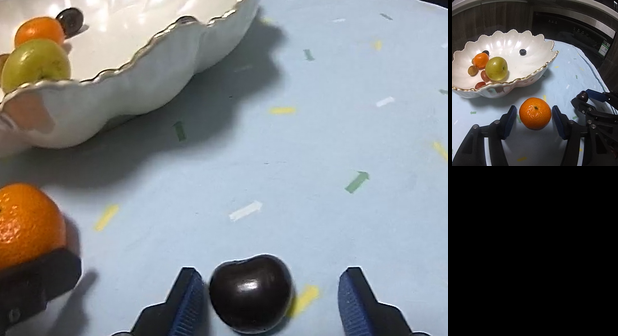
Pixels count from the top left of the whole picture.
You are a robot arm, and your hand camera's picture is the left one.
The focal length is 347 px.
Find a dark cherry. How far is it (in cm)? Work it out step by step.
Pixel: (251, 292)
Endpoints: (211, 305), (294, 287)
Apparent span = √((294 − 211)² + (305 − 287)²) = 85 px
Real span ≈ 2.8 cm
Distance = focal length × real span ÷ apparent span = 347 × 2.8 ÷ 85 = 11.4 cm
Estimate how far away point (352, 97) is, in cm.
20.1
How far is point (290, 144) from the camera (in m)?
0.17
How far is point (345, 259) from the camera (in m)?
0.13
